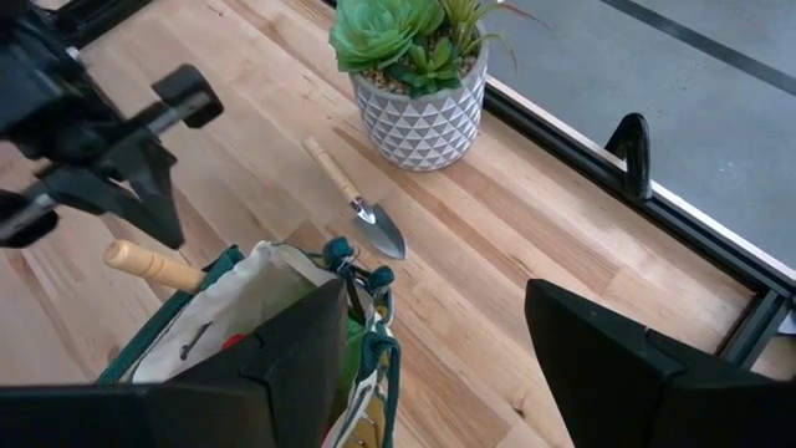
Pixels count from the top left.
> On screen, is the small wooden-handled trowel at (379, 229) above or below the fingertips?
above
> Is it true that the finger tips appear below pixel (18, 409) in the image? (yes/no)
no
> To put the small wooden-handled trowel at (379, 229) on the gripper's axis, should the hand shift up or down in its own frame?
down
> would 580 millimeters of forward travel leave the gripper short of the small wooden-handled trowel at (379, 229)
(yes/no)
no
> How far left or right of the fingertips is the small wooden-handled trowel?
38 millimeters left
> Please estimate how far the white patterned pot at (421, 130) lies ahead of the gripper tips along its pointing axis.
283 millimeters
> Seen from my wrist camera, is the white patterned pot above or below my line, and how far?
6 millimeters up
